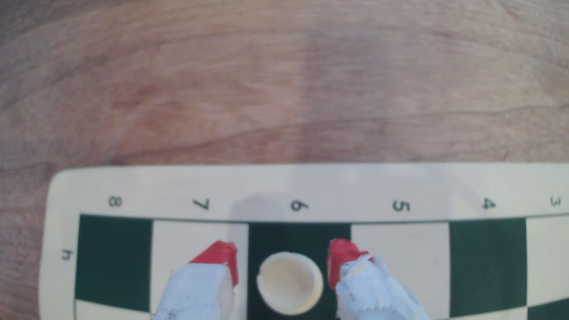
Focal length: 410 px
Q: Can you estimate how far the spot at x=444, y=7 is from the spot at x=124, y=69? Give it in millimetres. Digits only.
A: 158
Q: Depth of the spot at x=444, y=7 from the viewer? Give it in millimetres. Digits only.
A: 174
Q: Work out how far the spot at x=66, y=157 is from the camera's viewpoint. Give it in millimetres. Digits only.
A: 161
